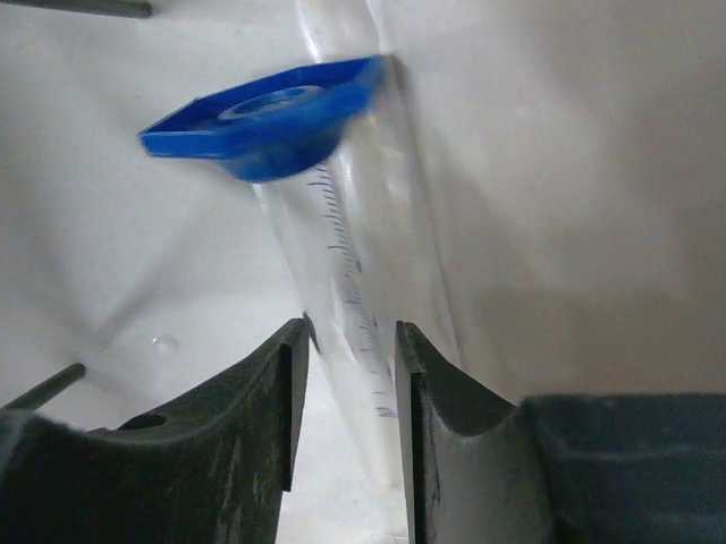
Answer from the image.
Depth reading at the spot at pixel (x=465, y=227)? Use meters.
0.179 m, roughly.
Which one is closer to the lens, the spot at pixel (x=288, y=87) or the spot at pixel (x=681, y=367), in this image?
Looks like the spot at pixel (x=288, y=87).
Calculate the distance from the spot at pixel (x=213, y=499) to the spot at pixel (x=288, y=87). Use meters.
It comes to 0.115 m.
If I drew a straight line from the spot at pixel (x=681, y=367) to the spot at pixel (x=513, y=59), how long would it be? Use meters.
0.162 m
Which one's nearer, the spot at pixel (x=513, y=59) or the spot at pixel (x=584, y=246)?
Looks like the spot at pixel (x=513, y=59).
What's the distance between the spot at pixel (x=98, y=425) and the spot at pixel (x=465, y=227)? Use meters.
They're about 0.151 m apart.
